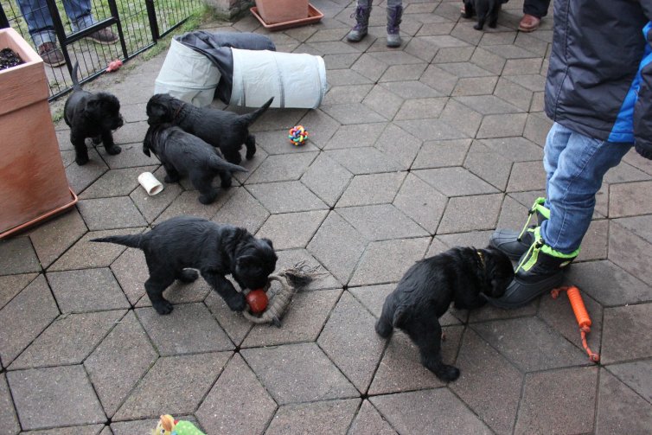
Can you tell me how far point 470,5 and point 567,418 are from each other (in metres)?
4.95

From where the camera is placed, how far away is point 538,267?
2.94m

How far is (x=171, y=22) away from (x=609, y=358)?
573cm

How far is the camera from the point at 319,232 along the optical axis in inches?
139

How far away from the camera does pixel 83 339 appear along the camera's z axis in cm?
293

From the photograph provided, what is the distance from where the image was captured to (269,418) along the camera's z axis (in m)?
2.57

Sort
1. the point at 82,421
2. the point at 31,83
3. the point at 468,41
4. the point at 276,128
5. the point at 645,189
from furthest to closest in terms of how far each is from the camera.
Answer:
the point at 468,41
the point at 276,128
the point at 645,189
the point at 31,83
the point at 82,421

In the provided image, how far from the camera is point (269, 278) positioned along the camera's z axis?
9.98 ft

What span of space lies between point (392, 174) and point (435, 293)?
1596mm

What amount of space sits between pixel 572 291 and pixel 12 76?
11.6ft

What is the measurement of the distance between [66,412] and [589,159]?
2.85 meters

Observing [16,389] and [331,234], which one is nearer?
[16,389]

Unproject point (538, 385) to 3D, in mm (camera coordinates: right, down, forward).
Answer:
(1101, 870, 2678)

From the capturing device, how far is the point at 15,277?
3.27 meters

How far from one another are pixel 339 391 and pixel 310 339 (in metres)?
0.35

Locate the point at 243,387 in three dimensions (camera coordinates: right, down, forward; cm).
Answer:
(-43, 89, 269)

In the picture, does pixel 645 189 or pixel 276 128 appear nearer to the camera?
pixel 645 189

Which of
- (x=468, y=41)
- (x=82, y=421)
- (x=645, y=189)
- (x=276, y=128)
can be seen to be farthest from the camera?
(x=468, y=41)

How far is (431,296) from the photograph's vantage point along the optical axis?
2553 mm

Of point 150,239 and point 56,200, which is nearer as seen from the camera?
point 150,239

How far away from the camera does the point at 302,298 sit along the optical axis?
123 inches

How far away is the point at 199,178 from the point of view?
362 centimetres

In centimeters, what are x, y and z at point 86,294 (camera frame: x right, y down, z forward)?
(-146, 47, 316)
